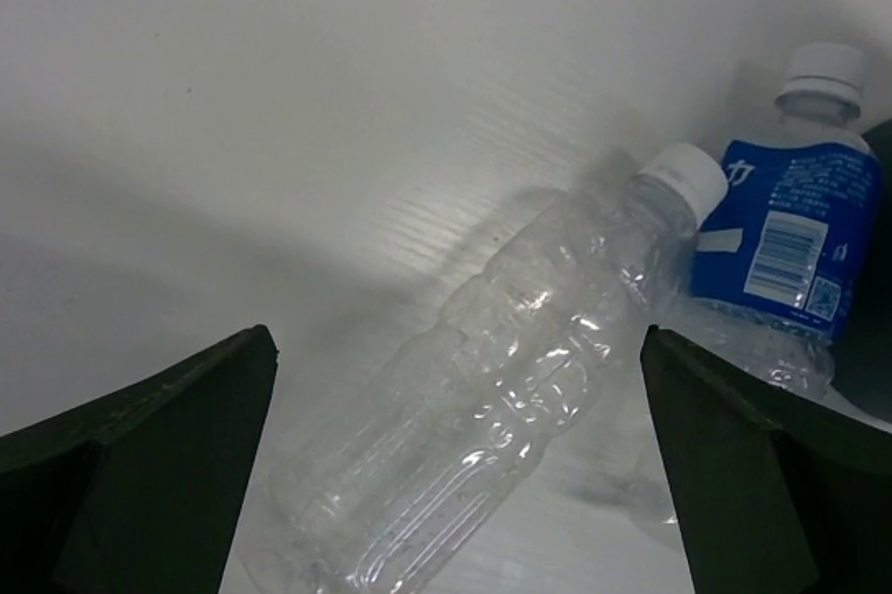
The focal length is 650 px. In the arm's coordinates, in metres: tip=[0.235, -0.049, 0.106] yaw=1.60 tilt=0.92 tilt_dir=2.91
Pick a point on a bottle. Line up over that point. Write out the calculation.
Bottle: pixel (364, 510)
Where the gripper would land: (379, 310)
Offset right in the picture ~ -0.006 m
Offset up in the picture ~ -0.078 m
Picture right, in the arm's axes = (cos(yaw), sin(yaw)) = (cos(1.60), sin(1.60)) = (-0.029, 1.000)
Picture up, in the arm's axes = (-sin(yaw), cos(yaw)) = (-1.000, -0.029)
Move = offset right * picture right + offset up * picture up = -0.006 * (-0.029, 1.000) + (-0.078) * (-1.000, -0.029) = (0.078, -0.004) m
Goal = tip + move = (0.235, -0.049) + (0.078, -0.004) = (0.313, -0.053) m
Distance to move = sqrt(0.078**2 + (-0.004)**2) = 0.078 m
Lined up before the move (within 0.02 m)? 0.078 >= 0.02, so no
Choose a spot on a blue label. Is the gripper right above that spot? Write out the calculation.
Blue label: pixel (784, 242)
Where the gripper would land: (379, 310)
Offset right in the picture ~ 0.139 m
Offset up in the picture ~ 0.025 m
Picture right, in the arm's axes = (cos(yaw), sin(yaw)) = (cos(1.60), sin(1.60)) = (-0.029, 1.000)
Picture up, in the arm's axes = (-sin(yaw), cos(yaw)) = (-1.000, -0.029)
Move = offset right * picture right + offset up * picture up = 0.139 * (-0.029, 1.000) + 0.025 * (-1.000, -0.029) = (-0.029, 0.138) m
Goal = tip + move = (0.235, -0.049) + (-0.029, 0.138) = (0.206, 0.089) m
Distance to move = sqrt((-0.029)**2 + 0.138**2) = 0.141 m
Lined up (within 0.02 m)? 0.141 >= 0.02, so no
